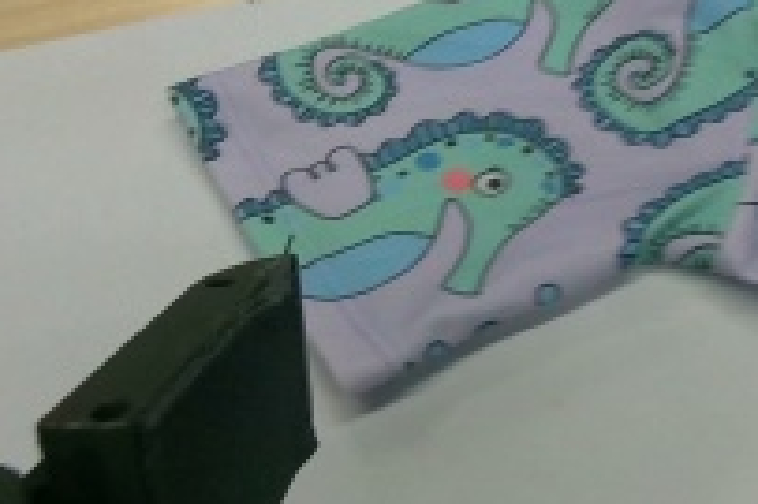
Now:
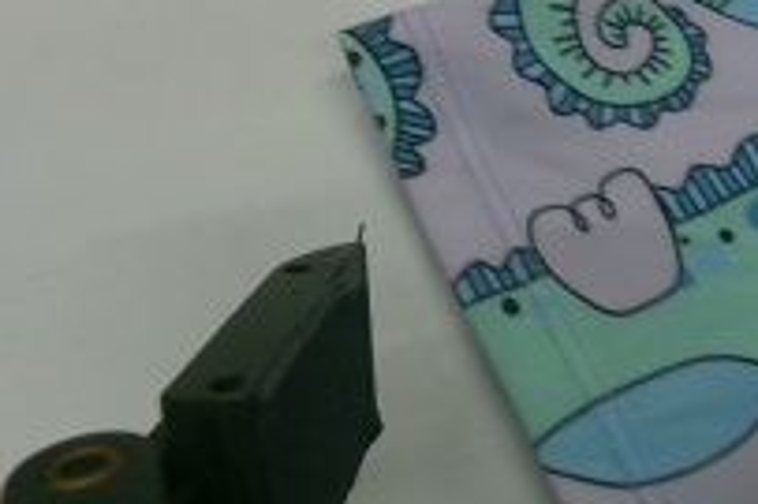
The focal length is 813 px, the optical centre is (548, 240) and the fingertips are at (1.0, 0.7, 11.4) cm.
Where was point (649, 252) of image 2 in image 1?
[355, 186]
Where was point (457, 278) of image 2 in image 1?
[236, 207]
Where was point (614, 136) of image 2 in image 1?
[336, 130]
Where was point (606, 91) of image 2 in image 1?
[332, 107]
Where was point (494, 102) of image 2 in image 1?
[262, 118]
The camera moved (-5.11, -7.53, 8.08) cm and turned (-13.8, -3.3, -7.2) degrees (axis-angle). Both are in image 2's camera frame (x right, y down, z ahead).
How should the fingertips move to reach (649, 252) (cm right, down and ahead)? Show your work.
Match in image 1: (355, 186)
Lens distortion: small
Corrected for the turn = (355, 186) rotated by (13.8, 3.3, 7.2) degrees = (417, -38)
Disparity in y = -38 − 252 = -290 px
Pixels from centre = -38 − 240 = -278 px
Depth = (focal length × move down − pixels from centre × move ahead) / disparity = (813 × (-7.53) − (-278) × 8.08) / (-290) = (-6121.89 − (-2246.24)) / (-290) = -3875.65 / (-290) = 13.4 cm
Right of the camera = (x − centre x) × depth / focal length = (649 − 548) × 13.4 / 813 = 1.7 cm
Down from the camera = (y − centre y) × depth / focal length = (252 − 240) × 13.4 / 813 = 0.2 cm
Offset = (right, down, depth) − fingertips = (1.7, 0.2, 13.4) − (1.0, 0.7, 11.4) = (0.7, -0.5, 2.0) cm
Is that point where the fingertips would close? no
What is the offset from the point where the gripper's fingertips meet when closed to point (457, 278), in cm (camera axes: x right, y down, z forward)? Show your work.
Match in image 1: (236, 207)
Lens distortion: small
Corrected for the turn = (236, 207) rotated by (13.8, 3.3, 7.2) degrees = (295, -30)
Disparity in y = -30 − 278 = -308 px
Pixels from centre = -30 − 240 = -270 px
Depth = (focal length × move down − pixels from centre × move ahead) / disparity = (813 × (-7.53) − (-270) × 8.08) / (-308) = (-6121.89 − (-2181.6)) / (-308) = -3940.29 / (-308) = 12.8 cm
Right of the camera = (x − centre x) × depth / focal length = (457 − 548) × 12.8 / 813 = -1.4 cm
Down from the camera = (y − centre y) × depth / focal length = (278 − 240) × 12.8 / 813 = 0.6 cm
Offset = (right, down, depth) − fingertips = (-1.4, 0.6, 12.8) − (1.0, 0.7, 11.4) = (-2.4, -0.1, 1.4) cm
Is that point where the fingertips would close? maybe
